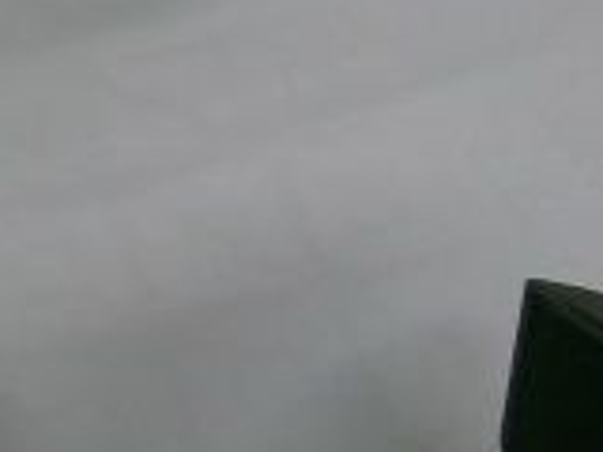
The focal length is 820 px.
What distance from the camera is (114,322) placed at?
11.9 centimetres

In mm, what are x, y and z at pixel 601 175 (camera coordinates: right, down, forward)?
(50, -8, 155)

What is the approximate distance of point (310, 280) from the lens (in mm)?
130

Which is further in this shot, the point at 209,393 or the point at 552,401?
the point at 209,393

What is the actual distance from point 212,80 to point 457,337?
6.2 centimetres

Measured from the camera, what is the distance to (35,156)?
0.133 meters

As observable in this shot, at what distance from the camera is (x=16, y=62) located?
0.144m

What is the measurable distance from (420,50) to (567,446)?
94 millimetres

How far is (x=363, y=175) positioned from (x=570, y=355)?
6.2cm

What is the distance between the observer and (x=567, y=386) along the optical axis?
89mm

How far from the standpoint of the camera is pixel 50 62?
0.145 m

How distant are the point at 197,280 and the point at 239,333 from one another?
11 mm

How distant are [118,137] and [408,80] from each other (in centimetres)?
5.5

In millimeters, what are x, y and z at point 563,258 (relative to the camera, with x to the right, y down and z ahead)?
(41, 6, 143)

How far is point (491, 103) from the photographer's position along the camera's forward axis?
0.526 ft

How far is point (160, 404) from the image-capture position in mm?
113

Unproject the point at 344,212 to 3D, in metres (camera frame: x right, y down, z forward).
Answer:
(0.006, -0.002, 0.139)

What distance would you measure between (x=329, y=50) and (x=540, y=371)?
0.085m

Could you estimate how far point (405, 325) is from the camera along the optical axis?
0.423 ft

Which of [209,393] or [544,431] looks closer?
[544,431]
